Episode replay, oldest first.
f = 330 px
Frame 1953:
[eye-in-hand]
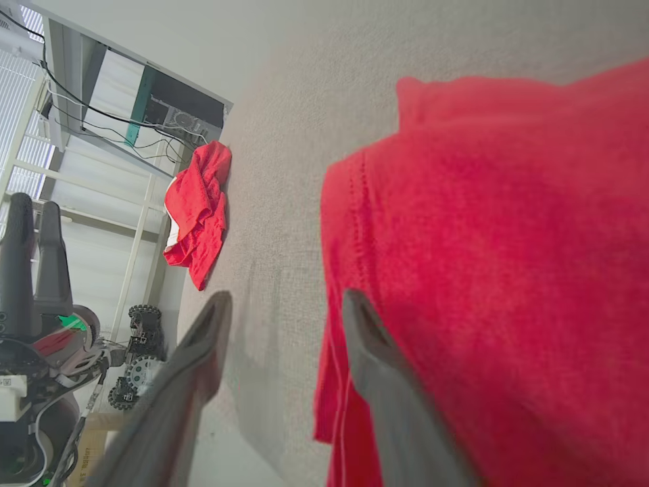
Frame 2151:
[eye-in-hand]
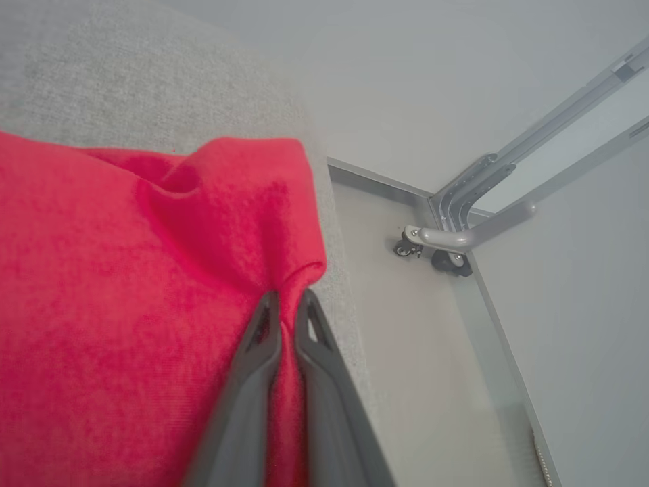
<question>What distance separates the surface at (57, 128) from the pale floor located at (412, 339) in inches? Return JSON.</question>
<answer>{"answer_in": 26.2}</answer>
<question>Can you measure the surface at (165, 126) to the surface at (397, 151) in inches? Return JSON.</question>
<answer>{"answer_in": 24.8}</answer>
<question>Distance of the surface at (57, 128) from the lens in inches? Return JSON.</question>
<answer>{"answer_in": 4.9}</answer>
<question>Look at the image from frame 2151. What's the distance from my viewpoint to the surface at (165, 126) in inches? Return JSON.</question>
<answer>{"answer_in": 6.4}</answer>
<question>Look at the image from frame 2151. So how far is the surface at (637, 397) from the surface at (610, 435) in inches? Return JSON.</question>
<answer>{"answer_in": 2.6}</answer>
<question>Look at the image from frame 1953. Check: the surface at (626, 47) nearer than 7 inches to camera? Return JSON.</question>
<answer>{"answer": true}</answer>
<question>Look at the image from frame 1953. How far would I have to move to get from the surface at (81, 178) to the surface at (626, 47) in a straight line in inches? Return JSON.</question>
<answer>{"answer_in": 102.2}</answer>
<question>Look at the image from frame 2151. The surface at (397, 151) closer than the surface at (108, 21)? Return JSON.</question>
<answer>{"answer": false}</answer>
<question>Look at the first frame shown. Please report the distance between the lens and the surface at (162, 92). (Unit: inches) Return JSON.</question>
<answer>{"answer_in": 55.7}</answer>
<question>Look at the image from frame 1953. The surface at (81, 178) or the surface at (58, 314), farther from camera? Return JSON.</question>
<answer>{"answer": "surface at (81, 178)"}</answer>
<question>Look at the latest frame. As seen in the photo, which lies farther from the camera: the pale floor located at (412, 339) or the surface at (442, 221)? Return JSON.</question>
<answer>{"answer": "surface at (442, 221)"}</answer>
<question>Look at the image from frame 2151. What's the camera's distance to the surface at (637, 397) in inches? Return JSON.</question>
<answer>{"answer_in": 18.7}</answer>
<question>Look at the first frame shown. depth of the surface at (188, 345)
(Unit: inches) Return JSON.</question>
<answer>{"answer_in": 3.1}</answer>
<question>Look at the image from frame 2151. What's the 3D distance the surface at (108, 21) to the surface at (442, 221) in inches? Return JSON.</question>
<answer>{"answer_in": 31.6}</answer>
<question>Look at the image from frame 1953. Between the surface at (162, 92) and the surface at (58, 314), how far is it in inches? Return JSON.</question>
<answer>{"answer_in": 60.0}</answer>
